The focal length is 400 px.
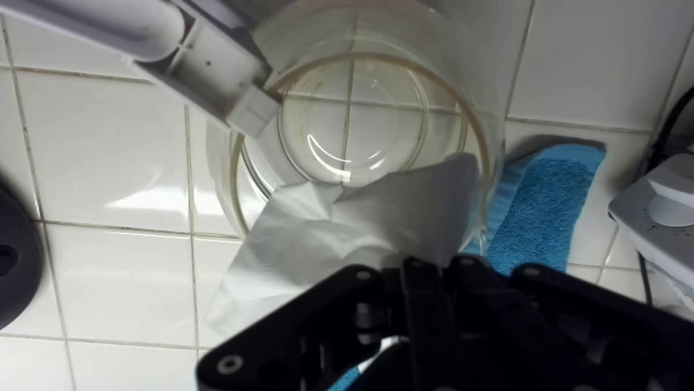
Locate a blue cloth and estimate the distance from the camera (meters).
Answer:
(541, 217), 0.305 meters

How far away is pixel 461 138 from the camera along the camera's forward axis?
0.287 meters

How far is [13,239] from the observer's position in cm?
28.6

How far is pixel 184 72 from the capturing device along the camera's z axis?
0.448 feet

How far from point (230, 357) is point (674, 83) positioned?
1.098ft

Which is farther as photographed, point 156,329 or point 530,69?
point 156,329

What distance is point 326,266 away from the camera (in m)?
0.165

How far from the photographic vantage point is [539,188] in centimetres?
29.6

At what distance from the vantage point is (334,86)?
0.891 feet

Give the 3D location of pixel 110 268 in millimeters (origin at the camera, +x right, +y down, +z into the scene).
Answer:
(-194, 57, 324)

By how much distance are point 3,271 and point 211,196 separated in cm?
15.4

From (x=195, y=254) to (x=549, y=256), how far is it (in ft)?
0.923

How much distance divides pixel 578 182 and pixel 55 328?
0.446 metres

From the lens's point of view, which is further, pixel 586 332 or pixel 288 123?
pixel 288 123

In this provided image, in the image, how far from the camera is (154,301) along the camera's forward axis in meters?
0.336

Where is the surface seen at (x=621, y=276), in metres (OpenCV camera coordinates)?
(0.230, 0.066, 0.338)

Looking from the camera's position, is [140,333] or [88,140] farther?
[140,333]

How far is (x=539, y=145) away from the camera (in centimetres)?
29.1
